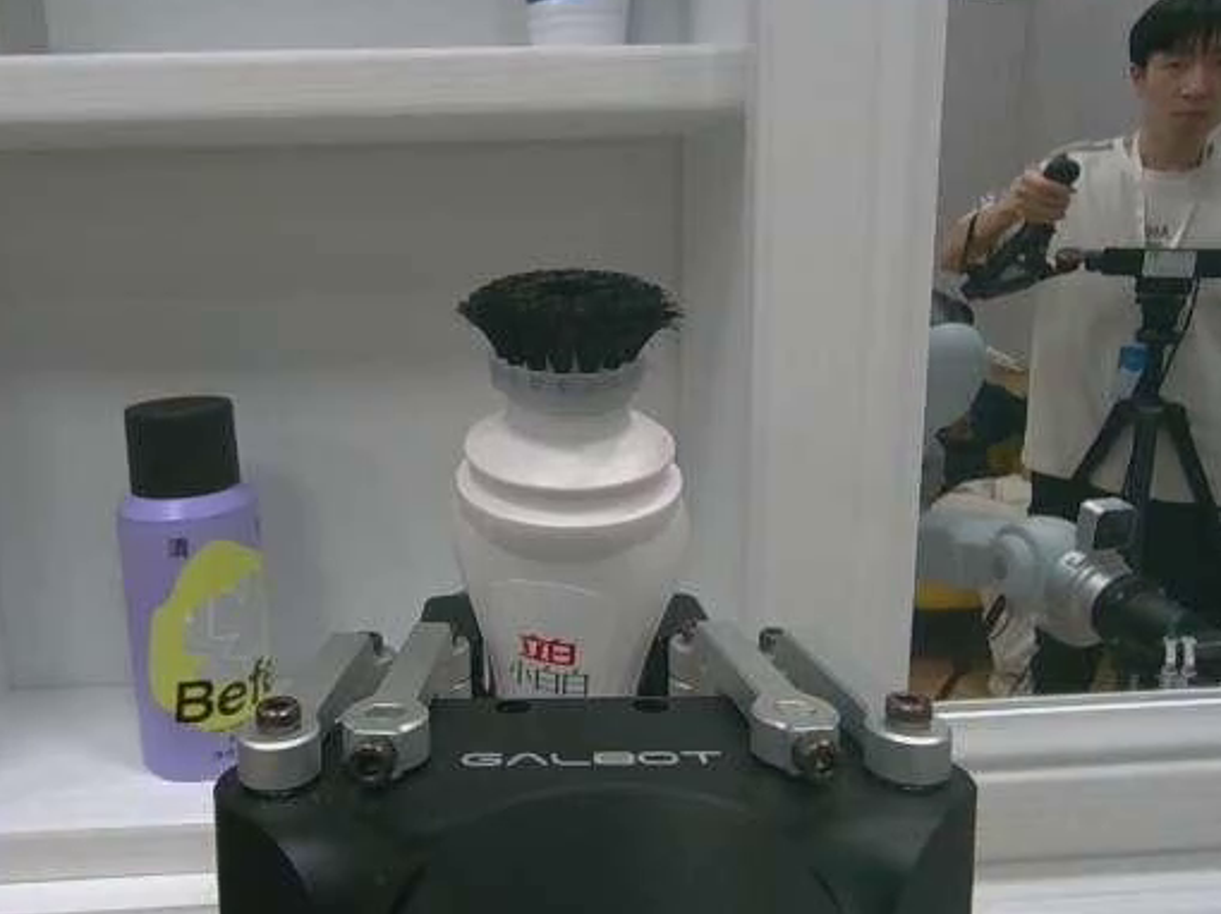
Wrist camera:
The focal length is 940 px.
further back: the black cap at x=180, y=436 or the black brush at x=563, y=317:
black cap
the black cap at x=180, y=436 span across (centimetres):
3.3
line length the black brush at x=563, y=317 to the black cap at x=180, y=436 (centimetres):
17.7
